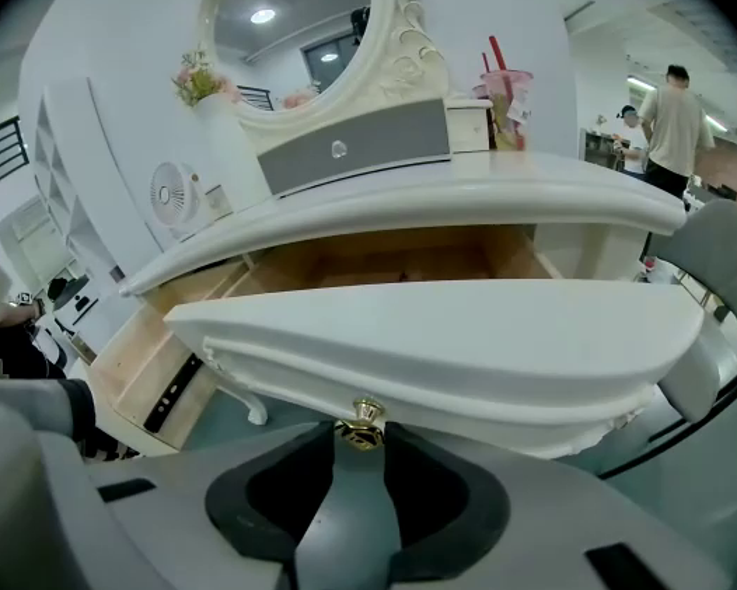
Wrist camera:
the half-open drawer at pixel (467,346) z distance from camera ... 0.08 metres
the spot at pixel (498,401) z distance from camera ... 0.08 metres
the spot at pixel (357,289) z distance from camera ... 0.11 metres
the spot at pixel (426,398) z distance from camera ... 0.09 metres
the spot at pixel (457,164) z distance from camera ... 0.18 metres
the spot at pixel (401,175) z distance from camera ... 0.18 metres
